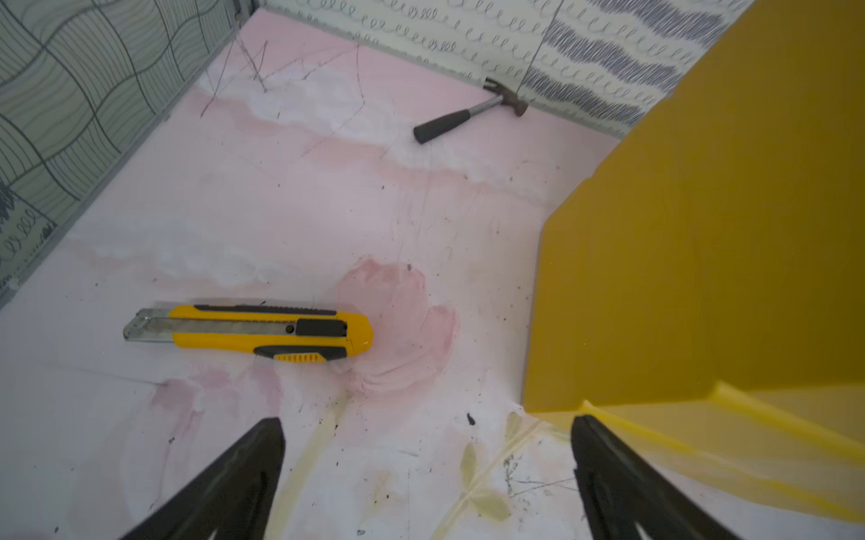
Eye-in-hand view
Give the distance from the end effector fingertips to the yellow-and-black utility knife near <253, 331>.
Distance from the claw tips to the yellow-and-black utility knife near <253, 331> is estimated at 6.8 inches.

